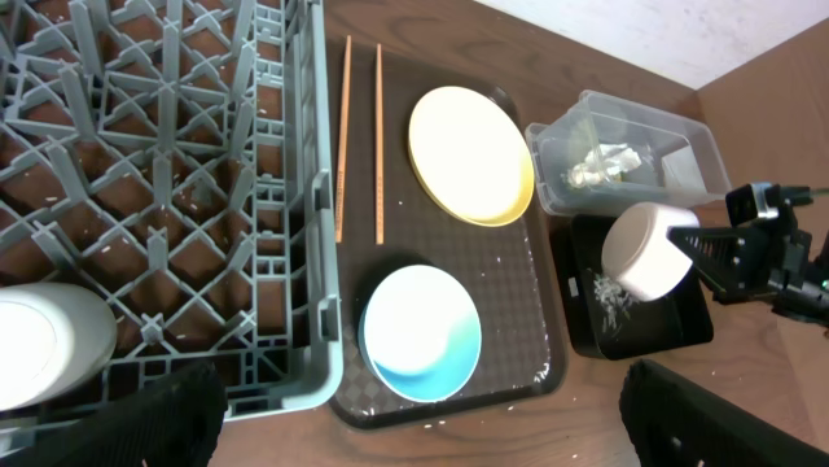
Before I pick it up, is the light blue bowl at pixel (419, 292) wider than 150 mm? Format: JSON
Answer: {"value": false}
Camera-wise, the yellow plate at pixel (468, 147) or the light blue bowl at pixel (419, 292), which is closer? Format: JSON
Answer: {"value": "light blue bowl"}
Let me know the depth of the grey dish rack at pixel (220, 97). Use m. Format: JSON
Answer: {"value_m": 0.378}
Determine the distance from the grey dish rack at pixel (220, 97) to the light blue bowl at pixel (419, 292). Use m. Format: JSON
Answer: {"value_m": 0.257}
